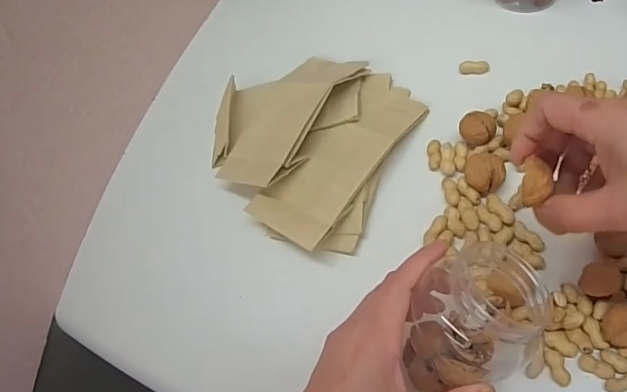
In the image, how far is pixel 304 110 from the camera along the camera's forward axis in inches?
18.27

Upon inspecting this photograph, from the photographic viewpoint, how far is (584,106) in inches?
7.62

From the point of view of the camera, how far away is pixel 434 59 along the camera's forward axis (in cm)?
46.5

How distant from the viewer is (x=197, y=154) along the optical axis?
501mm

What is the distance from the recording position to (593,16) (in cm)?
41.6

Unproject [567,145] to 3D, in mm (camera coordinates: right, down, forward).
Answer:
(147, -31, 245)

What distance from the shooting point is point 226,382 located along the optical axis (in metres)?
0.38

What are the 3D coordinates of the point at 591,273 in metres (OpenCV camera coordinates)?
(0.195, 0.055, 0.288)

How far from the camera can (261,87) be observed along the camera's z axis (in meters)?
0.52

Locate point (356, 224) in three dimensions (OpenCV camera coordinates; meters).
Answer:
(0.036, 0.024, 0.390)

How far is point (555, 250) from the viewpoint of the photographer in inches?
12.81

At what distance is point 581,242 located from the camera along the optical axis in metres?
0.32
